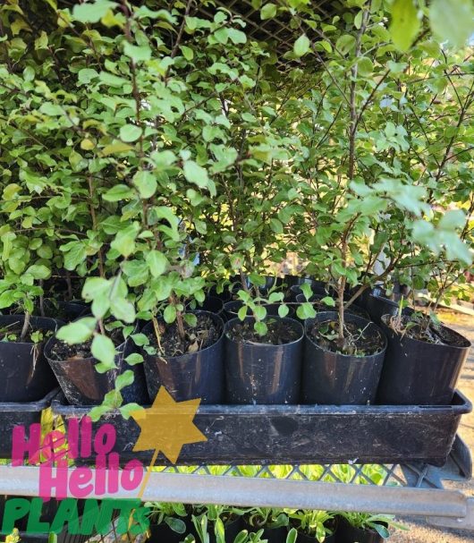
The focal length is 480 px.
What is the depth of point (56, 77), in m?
0.43
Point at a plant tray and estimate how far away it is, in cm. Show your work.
Location: (302, 434)
Edge pixels: (66, 423), (452, 434)
Apparent size = √((452 - 66)² + (434 - 423)²) = 386 px
True size ≈ 34.4 cm
Distance = focal length × true size / apparent size = 480 × 34.4 / 386 = 42.8 cm
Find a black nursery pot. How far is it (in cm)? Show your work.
Location: (96, 382)
Edge pixels: (55, 373), (145, 382)
Apparent size = √((145 - 55)² + (382 - 373)²) = 90 px
True size ≈ 7.9 cm
Distance = focal length × true size / apparent size = 480 × 7.9 / 90 = 42.1 cm
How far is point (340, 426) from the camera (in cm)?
42.0
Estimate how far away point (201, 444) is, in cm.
42.4
